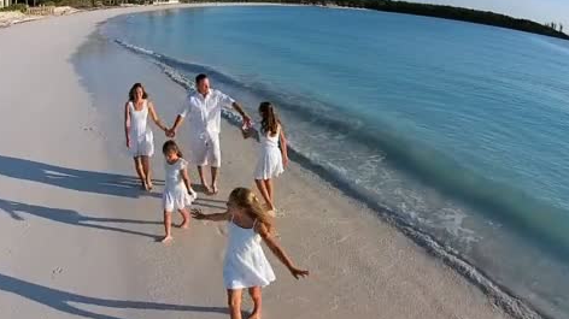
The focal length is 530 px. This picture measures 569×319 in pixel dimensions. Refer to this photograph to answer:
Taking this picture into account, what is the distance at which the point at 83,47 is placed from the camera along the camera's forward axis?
96.3ft

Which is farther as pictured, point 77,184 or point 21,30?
point 21,30

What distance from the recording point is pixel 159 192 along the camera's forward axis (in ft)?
28.0

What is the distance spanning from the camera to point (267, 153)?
7.60 metres

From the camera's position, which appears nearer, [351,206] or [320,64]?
[351,206]

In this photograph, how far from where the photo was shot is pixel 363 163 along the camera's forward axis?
1150cm

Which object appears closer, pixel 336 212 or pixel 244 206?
pixel 244 206

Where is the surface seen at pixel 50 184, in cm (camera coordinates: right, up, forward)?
(-386, -42, 853)

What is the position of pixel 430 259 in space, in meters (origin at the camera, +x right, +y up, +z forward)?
(2.00, -1.37, 7.31)

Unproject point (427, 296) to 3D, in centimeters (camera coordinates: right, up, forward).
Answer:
(168, -162, 629)

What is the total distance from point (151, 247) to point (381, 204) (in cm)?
415

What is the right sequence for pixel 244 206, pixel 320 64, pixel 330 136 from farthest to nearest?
pixel 320 64
pixel 330 136
pixel 244 206

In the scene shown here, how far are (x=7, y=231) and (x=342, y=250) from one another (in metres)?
4.50

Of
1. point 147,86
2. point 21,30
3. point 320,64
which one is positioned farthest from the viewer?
point 21,30

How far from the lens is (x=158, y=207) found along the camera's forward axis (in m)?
7.96

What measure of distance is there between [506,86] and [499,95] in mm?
4328

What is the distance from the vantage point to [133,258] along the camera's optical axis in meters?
6.46

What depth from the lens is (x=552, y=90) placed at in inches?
1145

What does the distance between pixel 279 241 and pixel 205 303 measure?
1.86 m

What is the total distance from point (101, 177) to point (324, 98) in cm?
1105

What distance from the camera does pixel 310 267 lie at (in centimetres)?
665

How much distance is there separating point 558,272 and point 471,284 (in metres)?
1.70

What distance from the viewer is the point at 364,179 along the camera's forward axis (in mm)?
10349
